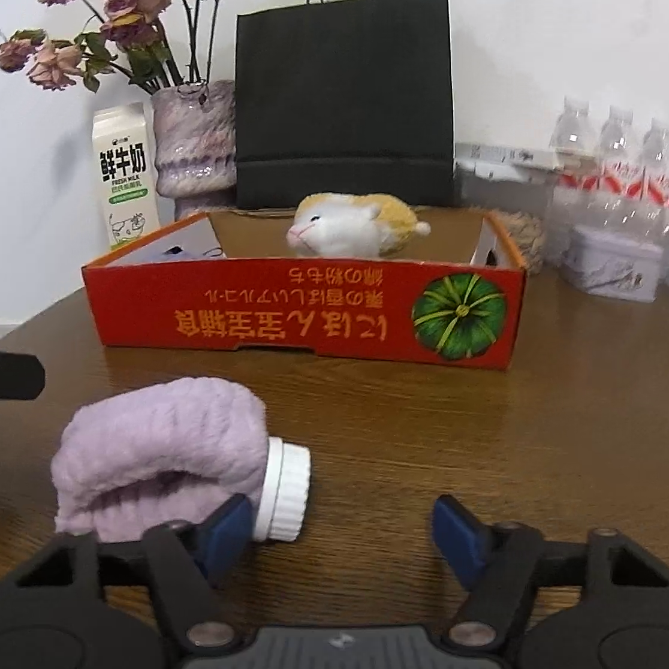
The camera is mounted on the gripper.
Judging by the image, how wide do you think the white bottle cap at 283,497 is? Probably around 1.7cm.
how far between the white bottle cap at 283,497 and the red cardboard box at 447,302 Estimated: 16.2cm.
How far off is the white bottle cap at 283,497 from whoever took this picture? The depth is 16.0cm.
